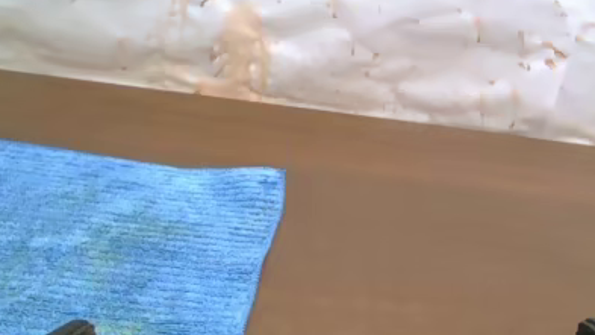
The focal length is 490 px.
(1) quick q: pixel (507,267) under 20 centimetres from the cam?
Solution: no
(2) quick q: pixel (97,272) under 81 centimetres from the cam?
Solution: yes
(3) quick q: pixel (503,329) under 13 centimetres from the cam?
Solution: no
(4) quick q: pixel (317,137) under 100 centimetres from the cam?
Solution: yes
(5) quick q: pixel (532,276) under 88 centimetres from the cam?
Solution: yes
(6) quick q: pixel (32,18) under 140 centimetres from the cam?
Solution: yes
